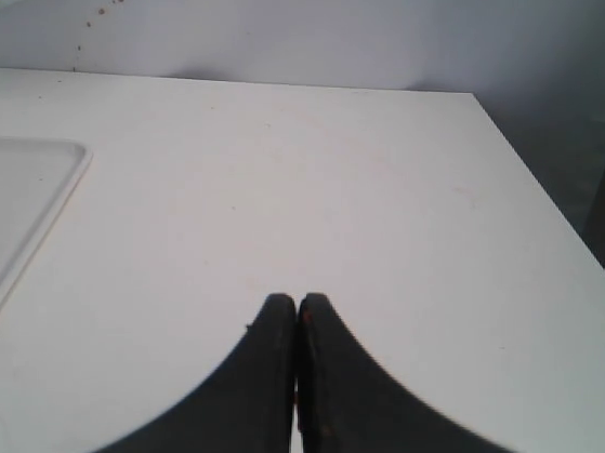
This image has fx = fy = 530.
In camera coordinates, point column 43, row 110 has a depth of 0.572 m.
Of point column 300, row 362 and point column 432, row 243, the one nearer the lens is point column 300, row 362.
Looking through the camera, point column 511, row 284 is about 0.402 m away.
Relative to the camera, point column 291, row 370 sits at a depth of 0.095 m.
Point column 99, row 234 lies at roughly 0.413 m from the camera.
